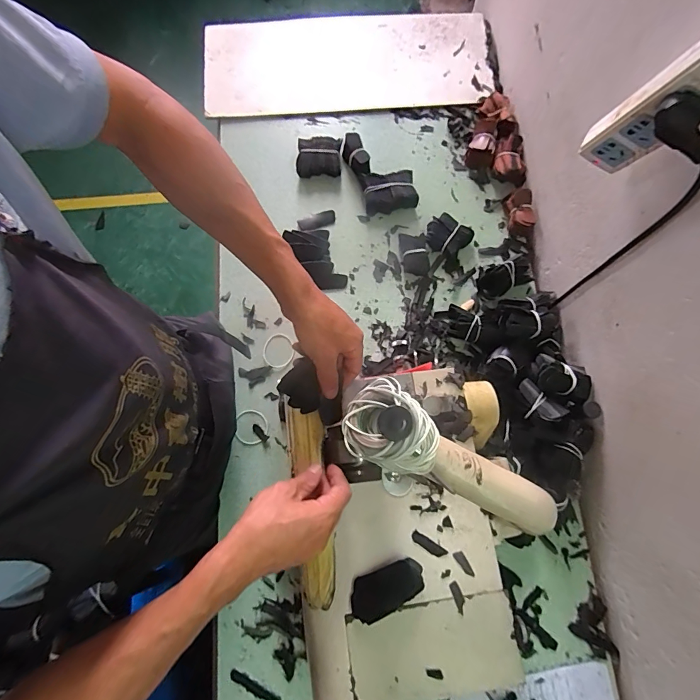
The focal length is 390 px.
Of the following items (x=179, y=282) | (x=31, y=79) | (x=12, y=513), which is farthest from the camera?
(x=179, y=282)

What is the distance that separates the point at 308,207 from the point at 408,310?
25.4cm

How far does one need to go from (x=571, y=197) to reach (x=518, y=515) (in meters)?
0.473

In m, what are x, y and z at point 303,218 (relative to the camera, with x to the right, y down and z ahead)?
(-0.081, -0.227, 0.674)

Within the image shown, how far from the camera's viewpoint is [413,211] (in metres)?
0.690

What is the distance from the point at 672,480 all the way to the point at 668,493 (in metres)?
0.017

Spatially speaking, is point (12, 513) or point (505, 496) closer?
point (12, 513)

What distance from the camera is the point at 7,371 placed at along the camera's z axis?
0.682 feet

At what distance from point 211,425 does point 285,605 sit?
28.8cm

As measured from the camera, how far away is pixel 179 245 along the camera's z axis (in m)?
1.507

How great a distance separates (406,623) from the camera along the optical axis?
0.410m

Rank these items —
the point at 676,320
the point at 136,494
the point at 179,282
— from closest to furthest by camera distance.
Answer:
the point at 136,494, the point at 676,320, the point at 179,282

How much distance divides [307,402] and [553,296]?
0.442m

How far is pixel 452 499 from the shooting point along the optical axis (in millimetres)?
442

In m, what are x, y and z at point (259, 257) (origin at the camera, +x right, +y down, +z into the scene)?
(-0.090, -0.093, 0.389)

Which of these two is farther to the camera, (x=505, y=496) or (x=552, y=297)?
(x=552, y=297)

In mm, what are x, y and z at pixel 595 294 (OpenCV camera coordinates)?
(338, -76, 535)

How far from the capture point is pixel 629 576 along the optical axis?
50.4 centimetres

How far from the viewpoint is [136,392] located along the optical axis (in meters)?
0.303

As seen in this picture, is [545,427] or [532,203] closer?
[545,427]

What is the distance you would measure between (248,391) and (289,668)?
1.243 ft

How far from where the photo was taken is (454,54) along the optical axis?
0.771 meters

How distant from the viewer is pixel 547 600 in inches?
21.62
